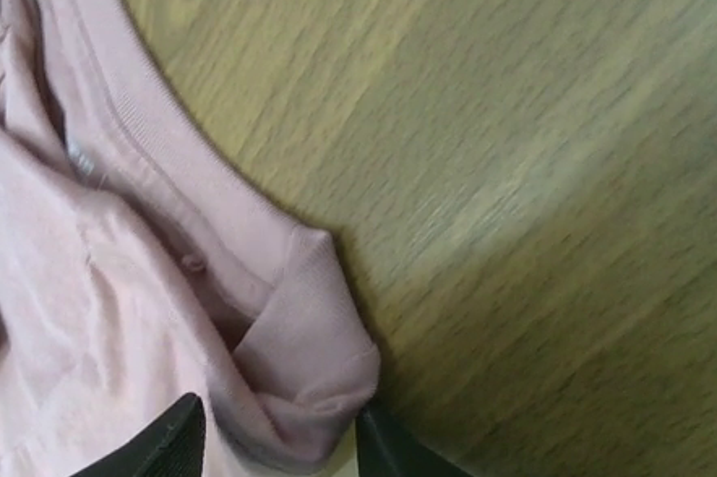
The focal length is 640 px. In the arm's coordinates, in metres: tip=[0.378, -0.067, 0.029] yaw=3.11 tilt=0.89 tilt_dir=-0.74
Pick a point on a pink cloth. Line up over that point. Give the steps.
Pink cloth: at (88, 271)
Going straight down, the gripper lands at: (277, 407)
Offset right in the picture ~ -0.076 m
Offset up in the picture ~ 0.021 m
Picture right, in the arm's axes = (cos(yaw), sin(yaw)) = (cos(3.11), sin(3.11)) = (-1.000, 0.032)
Picture up, in the arm's axes = (-sin(yaw), cos(yaw)) = (-0.032, -1.000)
Move = offset right * picture right + offset up * picture up = -0.076 * (-1.000, 0.032) + 0.021 * (-0.032, -1.000) = (0.075, -0.023) m
Target = tip + move = (0.378, -0.067) + (0.075, -0.023) = (0.453, -0.090) m
Distance to move = sqrt(0.075**2 + (-0.023)**2) = 0.078 m
Lined up before moving (within 0.02 m)? 0.078 >= 0.02, so no
